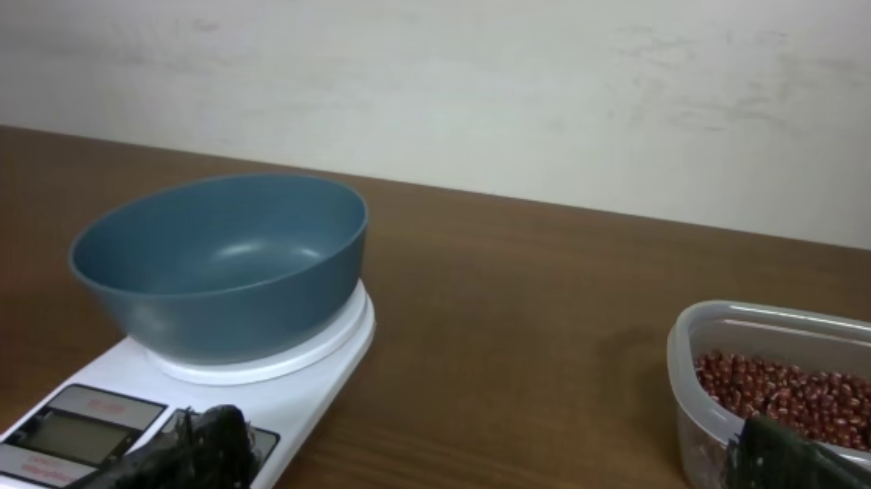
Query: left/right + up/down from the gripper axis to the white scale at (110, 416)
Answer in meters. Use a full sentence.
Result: It's 0.219 m left and 0.133 m down in the gripper's frame.
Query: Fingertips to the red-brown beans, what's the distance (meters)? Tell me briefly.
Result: Looks like 0.280 m.
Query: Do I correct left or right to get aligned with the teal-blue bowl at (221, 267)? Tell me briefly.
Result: I'd say left.
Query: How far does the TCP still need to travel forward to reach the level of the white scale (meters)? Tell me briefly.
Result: 0.146 m along the approach axis.
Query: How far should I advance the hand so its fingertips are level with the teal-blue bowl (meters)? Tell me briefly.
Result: Estimated 0.270 m.
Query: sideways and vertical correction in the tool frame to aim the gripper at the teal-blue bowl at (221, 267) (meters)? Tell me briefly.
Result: It's 0.211 m left and 0.100 m down.
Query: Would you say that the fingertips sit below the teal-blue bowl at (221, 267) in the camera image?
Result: Yes.
